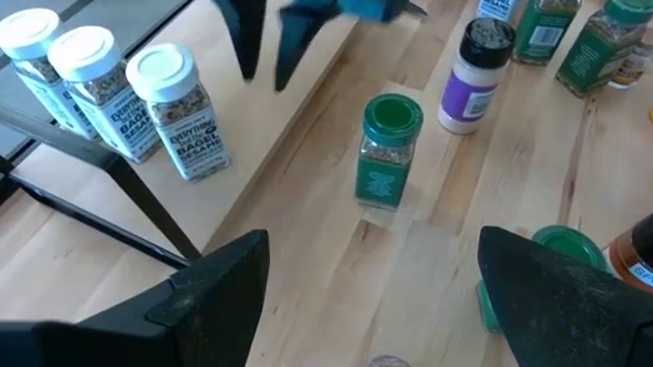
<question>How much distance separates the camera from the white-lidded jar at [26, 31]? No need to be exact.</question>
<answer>11 inches</answer>
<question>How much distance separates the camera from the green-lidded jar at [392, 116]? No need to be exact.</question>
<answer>12 inches</answer>
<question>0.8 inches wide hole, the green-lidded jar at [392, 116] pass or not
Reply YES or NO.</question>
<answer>NO</answer>
